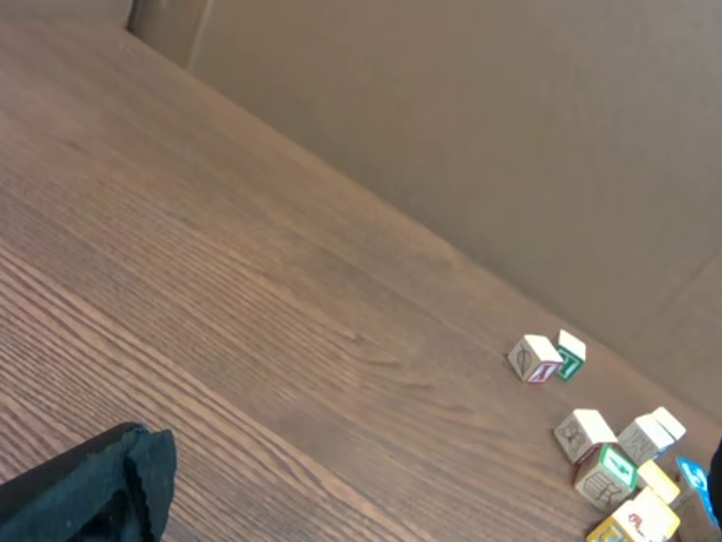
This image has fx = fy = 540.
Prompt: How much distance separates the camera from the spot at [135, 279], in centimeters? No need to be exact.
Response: 36 centimeters.

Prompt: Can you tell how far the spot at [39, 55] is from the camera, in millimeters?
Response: 537 millimeters.

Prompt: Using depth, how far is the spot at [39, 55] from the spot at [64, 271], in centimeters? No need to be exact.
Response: 31 centimeters.

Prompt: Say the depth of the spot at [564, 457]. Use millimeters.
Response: 401 millimeters.

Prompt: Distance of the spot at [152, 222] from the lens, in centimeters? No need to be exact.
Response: 41 centimeters.

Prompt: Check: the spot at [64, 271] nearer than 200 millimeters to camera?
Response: No.

